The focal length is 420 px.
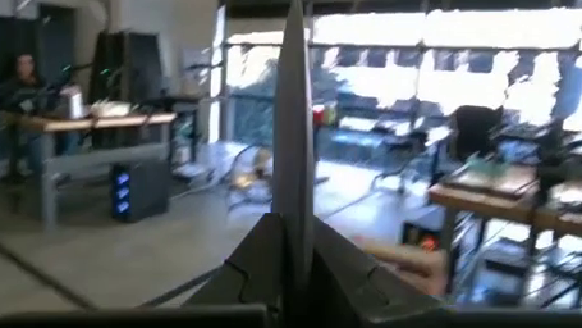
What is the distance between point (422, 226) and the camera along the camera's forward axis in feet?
7.892

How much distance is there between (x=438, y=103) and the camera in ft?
13.746

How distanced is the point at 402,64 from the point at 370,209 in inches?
60.20

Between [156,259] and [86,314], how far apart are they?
2978mm

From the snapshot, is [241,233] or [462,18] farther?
[462,18]

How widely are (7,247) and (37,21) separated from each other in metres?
2.661

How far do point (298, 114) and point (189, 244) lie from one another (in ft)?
10.300

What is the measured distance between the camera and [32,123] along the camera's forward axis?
9.511 feet

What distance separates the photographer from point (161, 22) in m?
4.993

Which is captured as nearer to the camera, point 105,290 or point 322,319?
point 322,319

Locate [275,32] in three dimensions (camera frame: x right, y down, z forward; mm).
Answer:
(-196, -1587, 5004)

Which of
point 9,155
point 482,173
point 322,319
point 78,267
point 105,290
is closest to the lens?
point 322,319

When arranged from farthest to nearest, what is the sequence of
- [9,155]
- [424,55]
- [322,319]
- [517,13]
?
1. [424,55]
2. [517,13]
3. [9,155]
4. [322,319]

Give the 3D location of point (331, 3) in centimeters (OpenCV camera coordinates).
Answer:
(44.3, -178.2, 462.9)

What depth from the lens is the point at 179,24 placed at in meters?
5.155

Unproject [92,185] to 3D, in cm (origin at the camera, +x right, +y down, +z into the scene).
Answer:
(-197.3, 21.0, 395.5)

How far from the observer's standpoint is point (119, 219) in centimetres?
336.9

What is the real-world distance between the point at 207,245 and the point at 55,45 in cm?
296.8

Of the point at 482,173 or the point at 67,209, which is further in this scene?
the point at 67,209

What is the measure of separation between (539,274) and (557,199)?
43.59 inches

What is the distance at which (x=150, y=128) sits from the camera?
373.1cm

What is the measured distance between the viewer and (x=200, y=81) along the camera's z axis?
176.45 inches

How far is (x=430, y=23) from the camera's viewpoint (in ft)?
13.697
